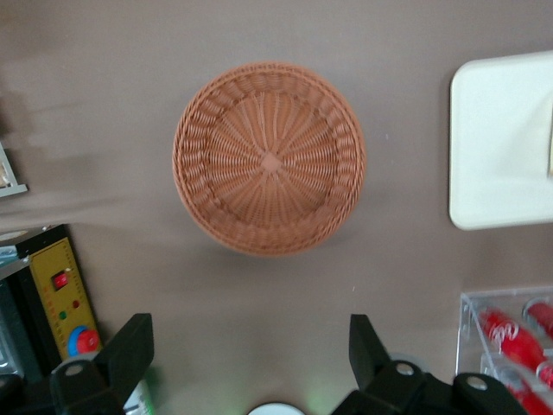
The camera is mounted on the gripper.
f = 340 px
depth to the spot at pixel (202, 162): 55.0 cm.
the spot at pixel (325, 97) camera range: 48.8 cm.
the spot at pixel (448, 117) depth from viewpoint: 53.6 cm.
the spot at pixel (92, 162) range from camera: 57.0 cm.
